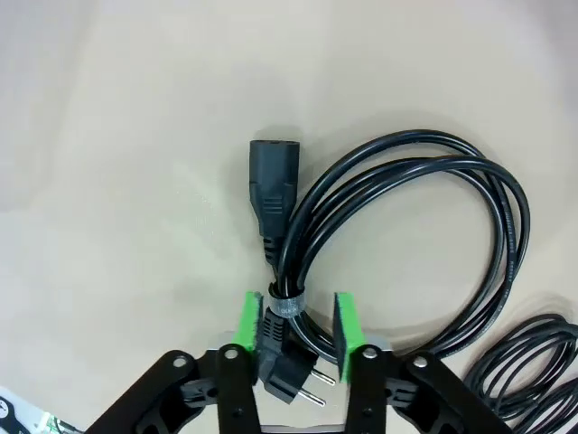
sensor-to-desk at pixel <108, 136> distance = 146 mm
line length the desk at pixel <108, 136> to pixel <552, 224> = 274 mm
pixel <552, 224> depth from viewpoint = 172 mm
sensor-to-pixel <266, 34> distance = 129 mm
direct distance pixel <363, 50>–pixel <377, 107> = 28 mm
